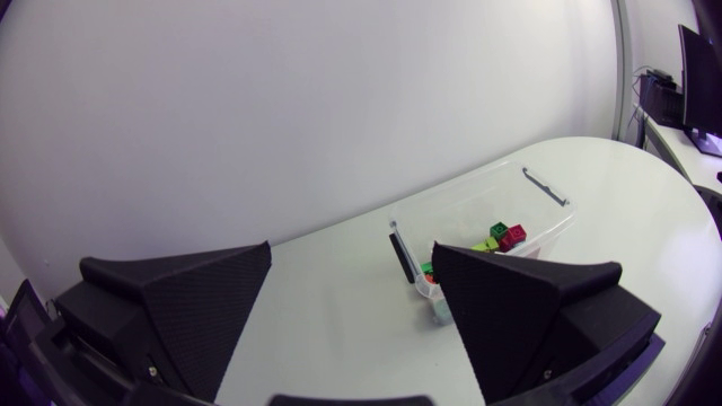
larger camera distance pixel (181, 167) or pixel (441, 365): Pixel (181, 167)
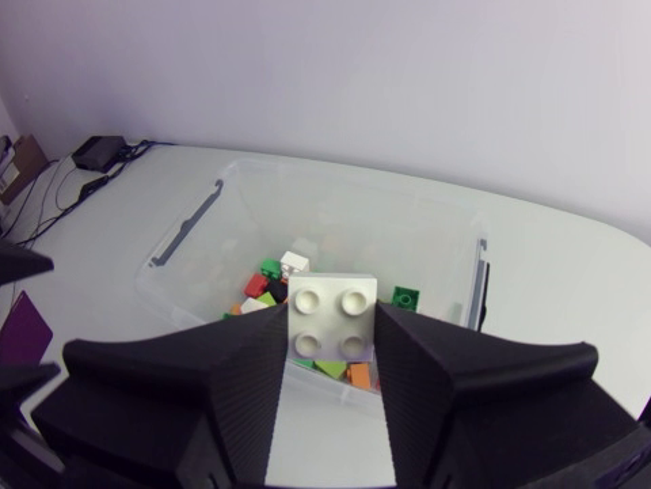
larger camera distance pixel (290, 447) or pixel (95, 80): Pixel (95, 80)
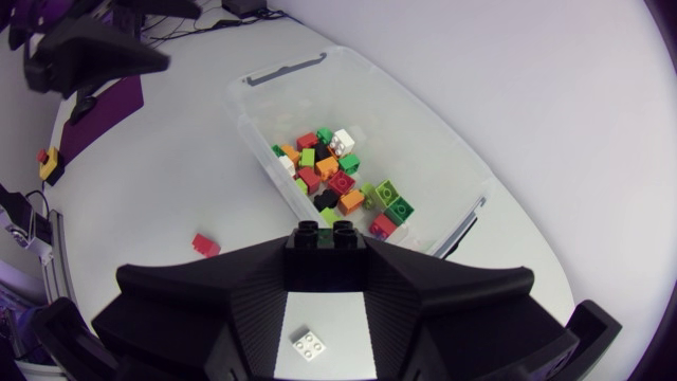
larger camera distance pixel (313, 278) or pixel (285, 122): Pixel (285, 122)
